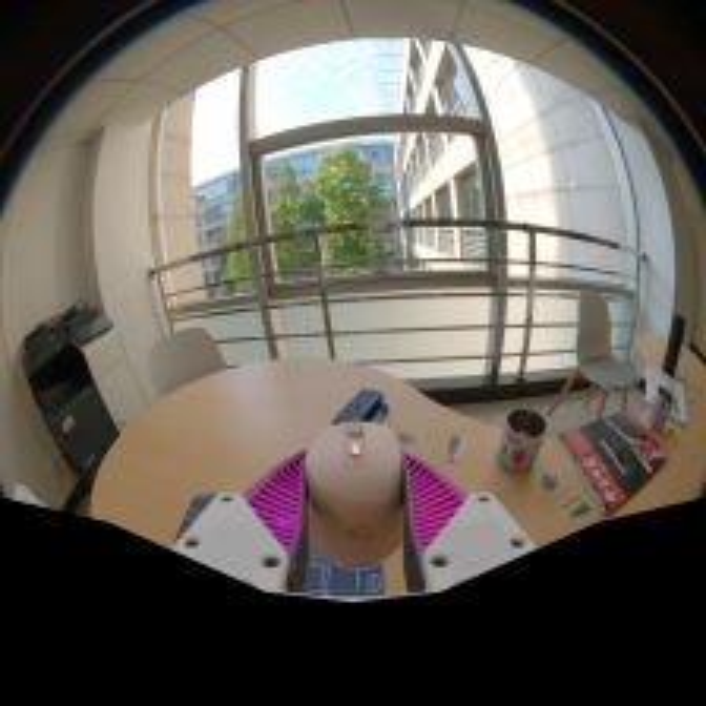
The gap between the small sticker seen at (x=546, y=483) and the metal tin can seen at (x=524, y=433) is 19 mm.
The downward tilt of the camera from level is 25°.
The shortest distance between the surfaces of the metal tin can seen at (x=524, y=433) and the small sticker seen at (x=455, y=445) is 63 mm.
